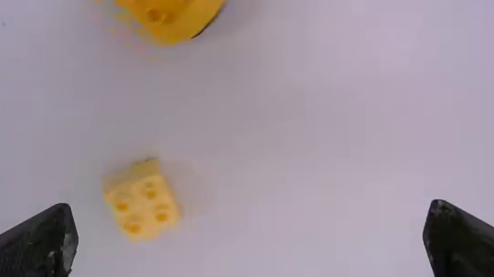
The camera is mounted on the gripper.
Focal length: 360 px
Ignoring sideways offset, the pale-yellow studded plastic block at (142, 203) is ahead of the fingertips along the approach axis by 81 millimeters.
With the gripper as reference, the pale-yellow studded plastic block at (142, 203) sits to the left.
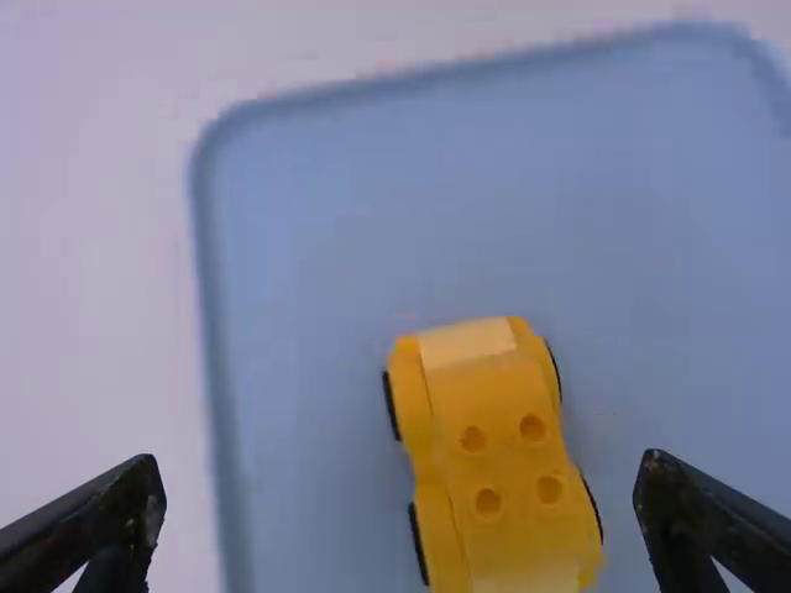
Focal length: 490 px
Ignoring sideways offset, the yellow car at (503, 426) is ahead of the fingertips along the approach axis by 34 millimeters.
With the gripper as reference, the yellow car at (503, 426) sits to the right.
